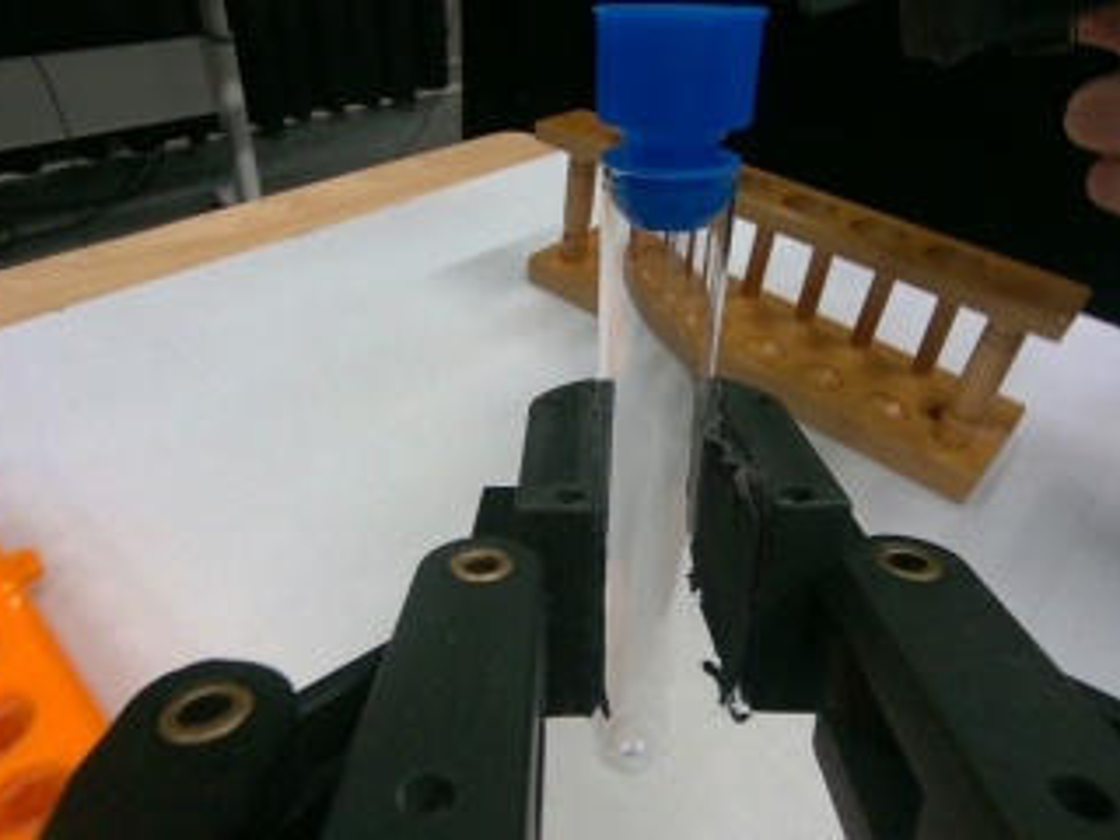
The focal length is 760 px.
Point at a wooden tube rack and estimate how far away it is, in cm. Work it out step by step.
Pixel: (925, 418)
Edges: (840, 440), (915, 229)
Apparent size = √((915 - 840)² + (440 - 229)²) = 224 px
Real size ≈ 9.0 cm
Distance = focal length × real size / apparent size = 760 × 9.0 / 224 = 30.5 cm
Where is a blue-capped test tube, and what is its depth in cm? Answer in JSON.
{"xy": [677, 50], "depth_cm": 6.0}
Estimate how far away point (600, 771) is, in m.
0.21
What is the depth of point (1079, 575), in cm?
27.7
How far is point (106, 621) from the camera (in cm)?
23.0
